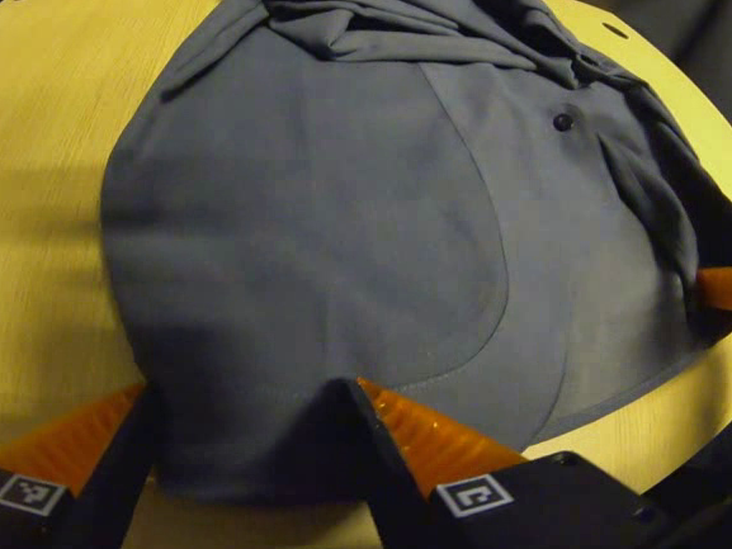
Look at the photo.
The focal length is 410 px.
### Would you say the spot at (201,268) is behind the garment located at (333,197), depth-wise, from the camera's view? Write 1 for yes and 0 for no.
0

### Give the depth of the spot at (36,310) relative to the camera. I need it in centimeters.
13.2

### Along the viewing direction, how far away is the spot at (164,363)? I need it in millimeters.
138

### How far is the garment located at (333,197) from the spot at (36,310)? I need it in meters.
0.152

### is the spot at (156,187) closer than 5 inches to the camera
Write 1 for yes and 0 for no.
0

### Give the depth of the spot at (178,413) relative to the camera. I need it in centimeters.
13.1

